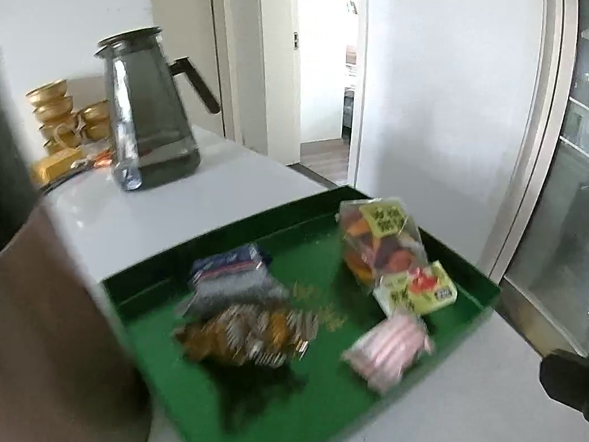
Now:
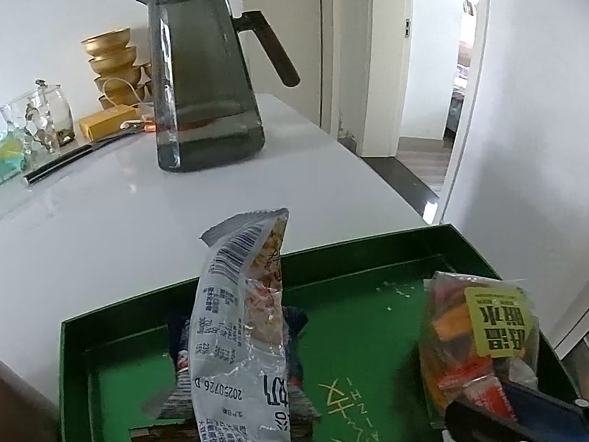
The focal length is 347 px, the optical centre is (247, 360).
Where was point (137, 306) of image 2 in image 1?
[152, 264]
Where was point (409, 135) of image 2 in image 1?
[309, 140]
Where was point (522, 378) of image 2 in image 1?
[410, 244]
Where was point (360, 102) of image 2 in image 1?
[260, 118]
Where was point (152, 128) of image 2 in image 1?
[101, 163]
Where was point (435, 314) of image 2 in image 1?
[347, 226]
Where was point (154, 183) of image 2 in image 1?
[119, 203]
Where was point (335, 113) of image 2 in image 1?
[238, 133]
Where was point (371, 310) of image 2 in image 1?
[306, 245]
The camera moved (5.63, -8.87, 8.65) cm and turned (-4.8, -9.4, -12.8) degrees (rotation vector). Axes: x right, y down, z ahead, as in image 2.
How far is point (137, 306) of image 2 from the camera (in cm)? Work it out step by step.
Match in image 1: (152, 264)
Lens distortion: small
With the camera's turn undone = (152, 264) rotated by (4.8, 9.4, 12.8) degrees = (235, 222)
Shift in x = 235 - 137 = 98 px
Pixels from centre = 235 - 247 = -12 px
Depth = (focal length * move right - pixels from centre * move ahead) / shift = (347 * 5.63 - (-12) * 8.65) / 98 = (1953.61 - (-103.8)) / 98 = 2057.41 / 98 = 21.0 cm
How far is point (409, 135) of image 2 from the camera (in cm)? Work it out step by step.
Match in image 1: (309, 140)
Lens distortion: too large to triangulate
Depth ≈ 191.2 cm
